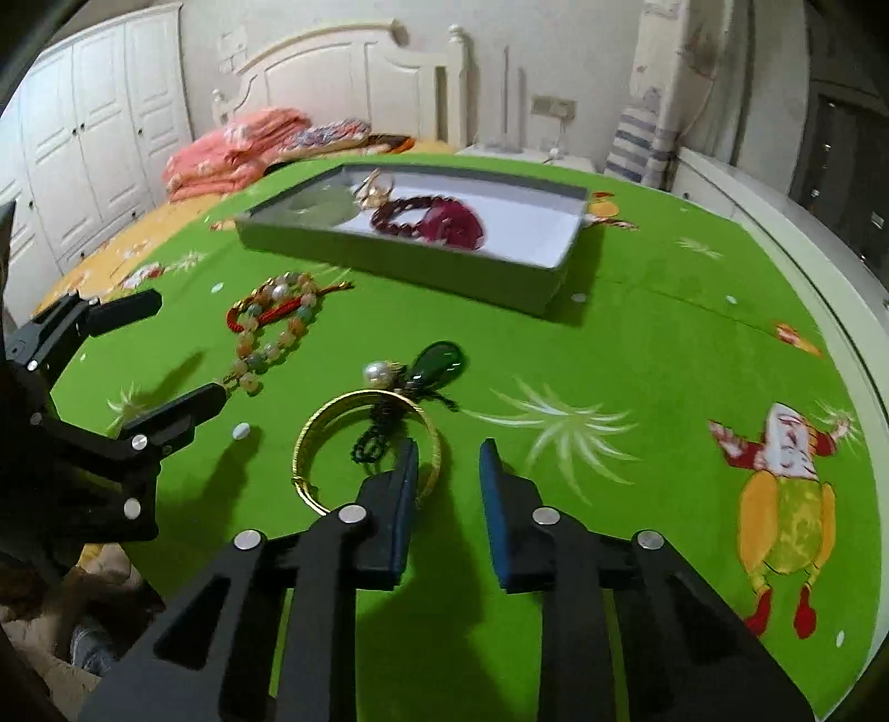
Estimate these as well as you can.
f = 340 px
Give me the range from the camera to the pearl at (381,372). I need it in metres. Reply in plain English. Measured from the camera, the pearl at (381,372) is 0.156 m away.
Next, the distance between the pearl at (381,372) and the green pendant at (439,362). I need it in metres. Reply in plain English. The vector from the pearl at (381,372) to the green pendant at (439,362) has a length of 0.029 m.
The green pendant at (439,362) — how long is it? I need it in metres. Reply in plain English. The object referred to as the green pendant at (439,362) is roughly 0.032 m long.
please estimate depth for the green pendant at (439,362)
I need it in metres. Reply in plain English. The green pendant at (439,362) lies at roughly 0.165 m from the camera.
